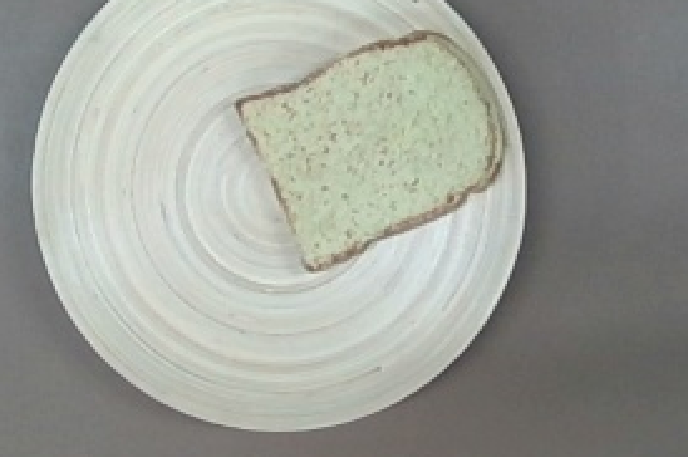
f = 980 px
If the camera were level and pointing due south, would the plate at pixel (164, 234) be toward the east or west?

east

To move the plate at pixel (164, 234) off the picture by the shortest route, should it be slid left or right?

left

